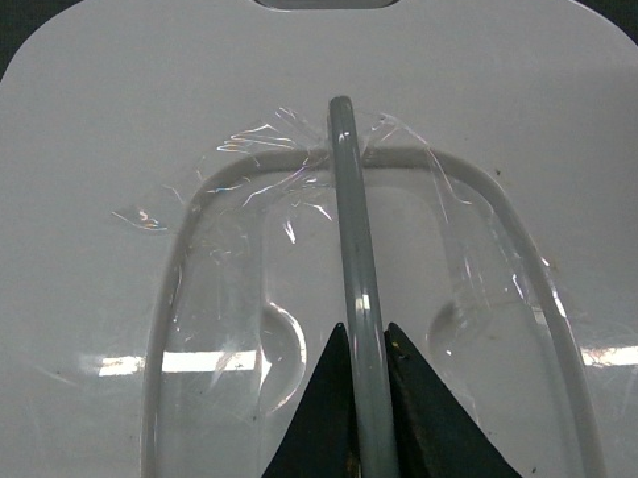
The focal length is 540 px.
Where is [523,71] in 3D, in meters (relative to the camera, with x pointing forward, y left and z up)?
(0.175, -0.068, 0.056)

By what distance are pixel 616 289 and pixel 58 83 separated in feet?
0.571

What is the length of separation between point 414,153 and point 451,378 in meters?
0.066

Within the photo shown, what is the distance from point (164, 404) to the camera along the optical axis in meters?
0.116

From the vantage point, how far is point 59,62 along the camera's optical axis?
176mm

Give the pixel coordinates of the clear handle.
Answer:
(351, 241)

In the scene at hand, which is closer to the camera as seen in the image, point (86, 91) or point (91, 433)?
point (91, 433)

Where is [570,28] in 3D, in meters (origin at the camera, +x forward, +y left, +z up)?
(0.190, -0.091, 0.077)

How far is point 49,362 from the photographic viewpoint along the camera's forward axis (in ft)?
0.394

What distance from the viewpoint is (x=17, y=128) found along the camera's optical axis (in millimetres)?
158

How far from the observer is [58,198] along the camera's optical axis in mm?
144

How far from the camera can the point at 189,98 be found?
0.167 meters

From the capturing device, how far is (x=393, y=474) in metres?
0.075

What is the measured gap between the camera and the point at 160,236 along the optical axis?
0.453 ft

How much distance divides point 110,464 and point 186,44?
0.134m

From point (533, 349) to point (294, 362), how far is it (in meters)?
0.055

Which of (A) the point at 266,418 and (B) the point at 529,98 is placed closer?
(A) the point at 266,418

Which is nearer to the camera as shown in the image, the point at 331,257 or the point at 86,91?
the point at 331,257
